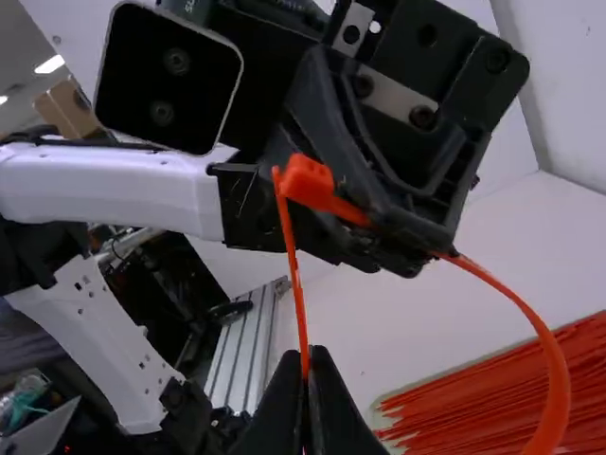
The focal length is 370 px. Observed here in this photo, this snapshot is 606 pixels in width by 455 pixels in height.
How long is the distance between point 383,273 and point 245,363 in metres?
0.325

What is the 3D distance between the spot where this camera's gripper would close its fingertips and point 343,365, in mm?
543

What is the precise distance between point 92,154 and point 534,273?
602 millimetres

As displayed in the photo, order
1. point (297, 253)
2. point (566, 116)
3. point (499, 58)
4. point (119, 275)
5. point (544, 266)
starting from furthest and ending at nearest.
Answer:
point (119, 275) > point (297, 253) > point (566, 116) > point (544, 266) > point (499, 58)

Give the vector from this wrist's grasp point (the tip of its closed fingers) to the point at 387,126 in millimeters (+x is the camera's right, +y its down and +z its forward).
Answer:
(25, -67, 19)

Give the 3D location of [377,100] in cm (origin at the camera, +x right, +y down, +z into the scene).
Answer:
(2.3, -4.1, 11.7)

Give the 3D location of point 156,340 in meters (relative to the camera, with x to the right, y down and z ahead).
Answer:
(-0.808, 0.596, 2.025)

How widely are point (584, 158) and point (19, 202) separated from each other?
0.844m

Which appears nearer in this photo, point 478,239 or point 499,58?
point 499,58

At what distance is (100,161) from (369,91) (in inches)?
8.53

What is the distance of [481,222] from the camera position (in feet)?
2.450

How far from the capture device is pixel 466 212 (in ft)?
2.645

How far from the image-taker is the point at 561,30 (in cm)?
59.1

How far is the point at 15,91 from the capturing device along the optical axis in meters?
3.453

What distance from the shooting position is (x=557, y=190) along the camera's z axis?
71.6 cm

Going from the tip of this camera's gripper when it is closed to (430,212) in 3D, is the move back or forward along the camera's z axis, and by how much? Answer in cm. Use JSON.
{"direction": "back", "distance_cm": 1.9}

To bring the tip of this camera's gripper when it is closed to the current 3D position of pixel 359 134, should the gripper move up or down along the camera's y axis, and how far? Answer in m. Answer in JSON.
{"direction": "up", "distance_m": 0.058}

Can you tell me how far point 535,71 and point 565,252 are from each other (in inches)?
14.40

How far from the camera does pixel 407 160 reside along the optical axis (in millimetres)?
117

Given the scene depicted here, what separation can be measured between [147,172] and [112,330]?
0.195 m

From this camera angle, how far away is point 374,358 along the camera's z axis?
22.88 inches

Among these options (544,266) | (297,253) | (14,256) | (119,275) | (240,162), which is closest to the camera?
(240,162)

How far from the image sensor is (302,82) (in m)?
0.115

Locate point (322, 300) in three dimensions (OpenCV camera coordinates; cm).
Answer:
(3.9, 14.7, 79.1)

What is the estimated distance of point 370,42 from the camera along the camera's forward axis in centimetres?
13.0

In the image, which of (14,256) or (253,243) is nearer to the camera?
(253,243)
